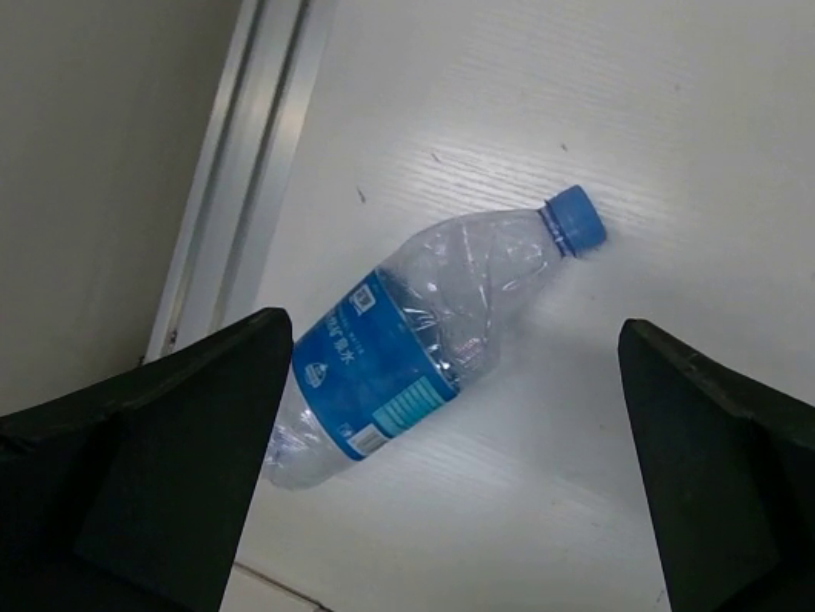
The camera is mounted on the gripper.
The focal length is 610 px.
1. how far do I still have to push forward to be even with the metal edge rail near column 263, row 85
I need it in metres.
0.227 metres
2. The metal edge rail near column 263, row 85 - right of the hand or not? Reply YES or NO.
NO
